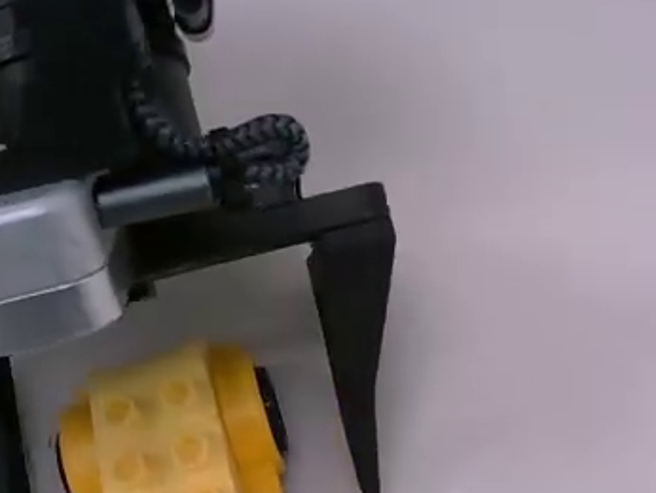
between pixel (107,363) and pixel (25,266) which is further from camera
A: pixel (107,363)
B: pixel (25,266)
-> A
between pixel (40,179) and pixel (421,484) which is further from camera
A: pixel (421,484)
B: pixel (40,179)
-> A
between pixel (253,393) and pixel (338,71) which is further from camera
A: pixel (253,393)
B: pixel (338,71)
-> B
Along the viewing direction, how far away is pixel (484,90)?
A: 12.0 inches
B: 17.1 inches
-> A
How far would I have to move to get from pixel (253,393) to pixel (484,90) in a straight line?
A: 6.7 inches
B: 24.3 inches
C: 12.7 inches
-> A
Please compute the straight-line distance between pixel (338,71) and pixel (40,179).
A: 10.8 inches
B: 7.5 inches
C: 15.6 inches
-> B
